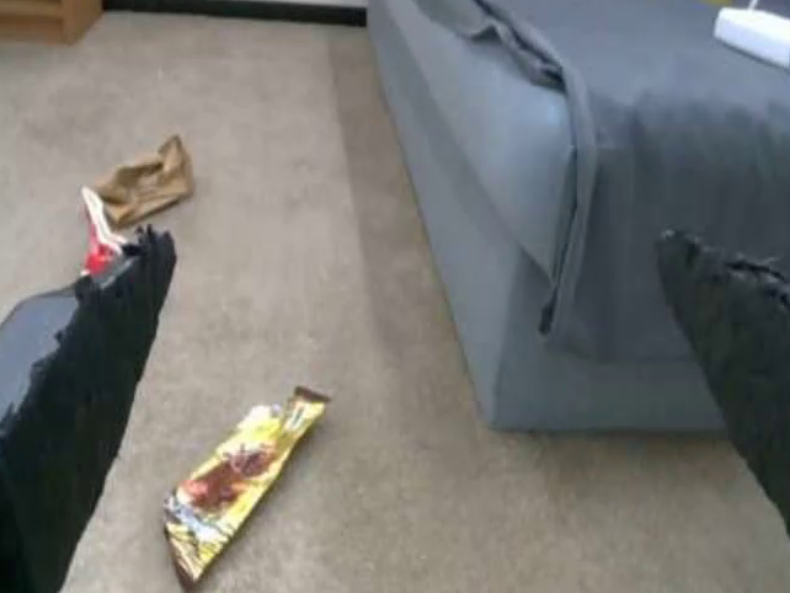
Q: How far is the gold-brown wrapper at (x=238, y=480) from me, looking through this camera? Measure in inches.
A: about 23.2 in
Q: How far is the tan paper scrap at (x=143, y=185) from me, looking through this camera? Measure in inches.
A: about 37.6 in
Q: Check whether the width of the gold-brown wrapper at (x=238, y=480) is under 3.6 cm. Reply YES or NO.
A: NO
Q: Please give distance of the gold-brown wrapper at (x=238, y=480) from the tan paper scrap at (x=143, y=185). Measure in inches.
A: about 19.7 in
